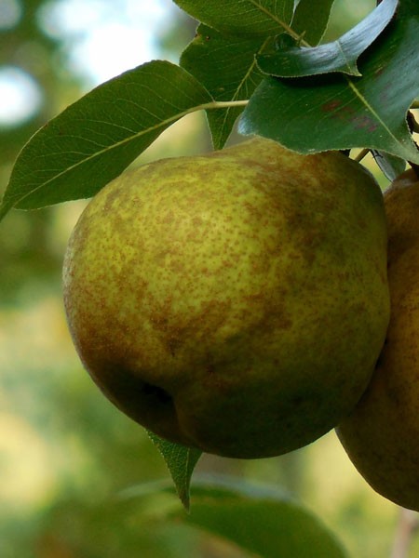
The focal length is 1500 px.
<question>Q: distance between the green leaf at pixel (224, 73) and the point at (325, 387)? (Unit: mm)</question>
<answer>110 mm</answer>
<question>Q: distance between the large green pear at pixel (234, 294) and the point at (40, 165)? (Unit: mm)</question>
<answer>82 mm</answer>
<question>Q: distance between the point at (300, 237) and the point at (118, 285)? (Unit: mm)</question>
<answer>44 mm</answer>
